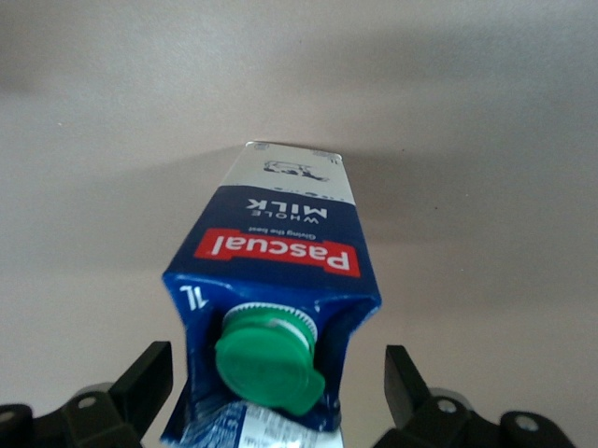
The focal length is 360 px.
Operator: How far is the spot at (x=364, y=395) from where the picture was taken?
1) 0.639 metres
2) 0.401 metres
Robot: 2)
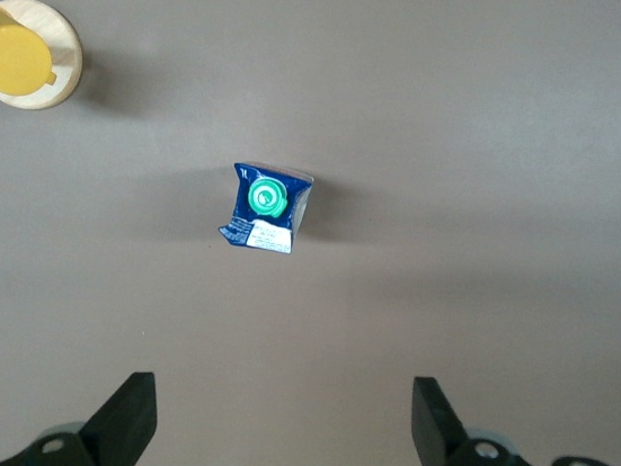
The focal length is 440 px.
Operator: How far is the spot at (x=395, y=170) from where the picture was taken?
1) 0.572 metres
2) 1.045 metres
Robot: 1)
